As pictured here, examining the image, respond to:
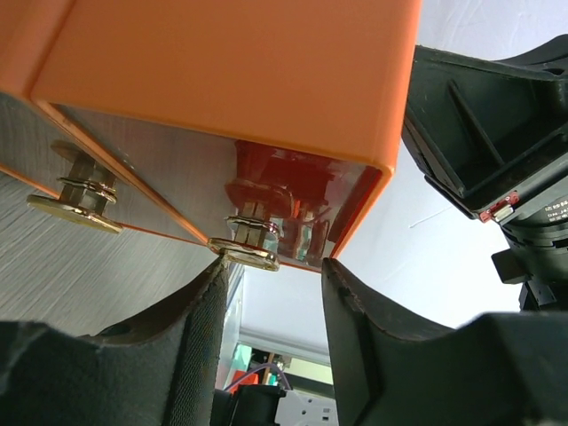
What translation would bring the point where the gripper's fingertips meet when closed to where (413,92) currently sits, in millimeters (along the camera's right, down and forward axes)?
(60, -72, 4)

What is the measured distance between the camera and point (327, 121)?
0.215 feet

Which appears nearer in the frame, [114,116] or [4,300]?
[114,116]

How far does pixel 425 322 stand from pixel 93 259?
0.218 meters

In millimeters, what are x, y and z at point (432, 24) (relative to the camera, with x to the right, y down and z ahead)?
(189, -244, 441)

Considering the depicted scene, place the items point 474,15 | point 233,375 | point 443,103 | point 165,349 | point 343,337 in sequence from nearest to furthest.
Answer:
point 165,349
point 343,337
point 443,103
point 474,15
point 233,375

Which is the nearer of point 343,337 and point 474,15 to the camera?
point 343,337

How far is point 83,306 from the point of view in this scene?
0.226m

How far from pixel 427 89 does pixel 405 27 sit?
0.093 meters

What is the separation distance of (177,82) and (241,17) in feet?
0.063

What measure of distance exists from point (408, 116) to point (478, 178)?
4.5 cm

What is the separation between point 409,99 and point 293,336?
2.646ft

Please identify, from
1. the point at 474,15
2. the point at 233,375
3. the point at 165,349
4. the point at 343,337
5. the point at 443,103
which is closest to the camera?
the point at 165,349

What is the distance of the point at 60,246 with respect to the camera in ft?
0.636

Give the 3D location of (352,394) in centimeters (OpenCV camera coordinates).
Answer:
(1.8, 4.6, 8.9)

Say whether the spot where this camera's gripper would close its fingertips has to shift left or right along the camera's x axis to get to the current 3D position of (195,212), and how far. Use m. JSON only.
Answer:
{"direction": "left", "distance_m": 0.030}

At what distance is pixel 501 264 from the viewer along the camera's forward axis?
0.254 m

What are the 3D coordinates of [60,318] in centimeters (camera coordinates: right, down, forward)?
(-13.4, 6.2, 20.6)

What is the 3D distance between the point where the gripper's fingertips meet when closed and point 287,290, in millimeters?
656

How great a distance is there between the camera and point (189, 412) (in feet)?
0.270

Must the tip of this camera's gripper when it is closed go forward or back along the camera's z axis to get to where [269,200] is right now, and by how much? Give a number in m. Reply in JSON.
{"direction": "back", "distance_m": 0.046}

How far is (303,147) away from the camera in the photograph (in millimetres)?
65

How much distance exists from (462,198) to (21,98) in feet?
0.553

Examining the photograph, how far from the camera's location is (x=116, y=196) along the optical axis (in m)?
0.127

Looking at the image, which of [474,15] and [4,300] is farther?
[474,15]

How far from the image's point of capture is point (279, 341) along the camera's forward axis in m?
0.882

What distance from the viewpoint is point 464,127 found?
0.527ft
